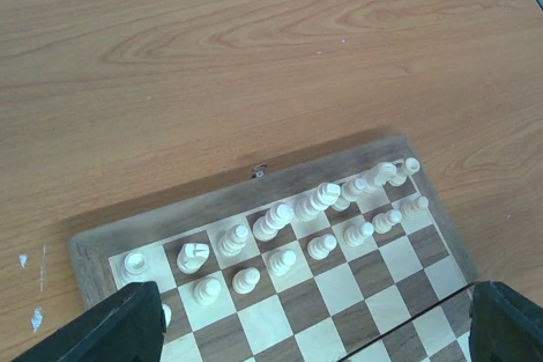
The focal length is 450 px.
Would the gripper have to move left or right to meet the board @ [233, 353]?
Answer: left
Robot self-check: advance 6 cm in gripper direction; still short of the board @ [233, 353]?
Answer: yes
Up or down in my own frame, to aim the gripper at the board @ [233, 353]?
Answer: down
